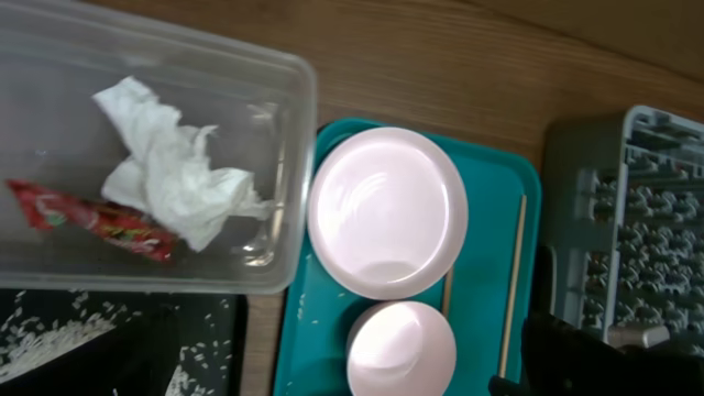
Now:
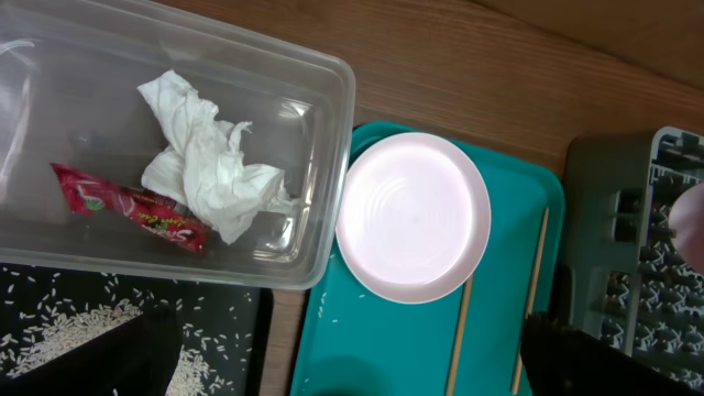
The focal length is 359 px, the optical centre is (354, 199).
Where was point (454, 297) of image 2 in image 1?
[435, 289]
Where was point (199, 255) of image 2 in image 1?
[167, 265]
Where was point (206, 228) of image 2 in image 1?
[173, 236]
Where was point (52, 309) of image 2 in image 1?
[18, 330]
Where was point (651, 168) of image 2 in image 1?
[626, 149]
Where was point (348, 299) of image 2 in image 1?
[327, 299]
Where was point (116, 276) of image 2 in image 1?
[84, 291]
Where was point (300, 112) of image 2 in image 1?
[268, 113]
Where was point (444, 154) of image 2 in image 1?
[417, 148]
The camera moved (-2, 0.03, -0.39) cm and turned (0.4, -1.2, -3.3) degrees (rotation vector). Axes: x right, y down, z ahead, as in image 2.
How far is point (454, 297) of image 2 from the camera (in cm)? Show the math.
Same point in image 1: (435, 289)
Lens distortion: small
Without the rotation = (435, 289) rotated by (-0.4, 1.2, 3.3) degrees = (438, 297)
Disparity in x = 438 - 454 = -16 px
Pixels from centre = 438 - 354 = 84 px
Depth = (focal length × move right - pixels from centre × move ahead) / disparity = (359 × (-2) - 84 × (-0.39)) / (-16) = (-718 - (-32.76)) / (-16) = -685.24 / (-16) = 42.8 cm
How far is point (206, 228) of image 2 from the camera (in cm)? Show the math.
Same point in image 1: (173, 236)
Lens distortion: small
Without the rotation = (173, 236) rotated by (-0.4, 1.2, 3.3) degrees = (180, 228)
Disparity in x = 180 - 206 = -26 px
Pixels from centre = 180 - 354 = -174 px
Depth = (focal length × move right - pixels from centre × move ahead) / disparity = (359 × (-2) - (-174) × (-0.39)) / (-26) = (-718 - 67.86) / (-26) = -785.86 / (-26) = 30.2 cm
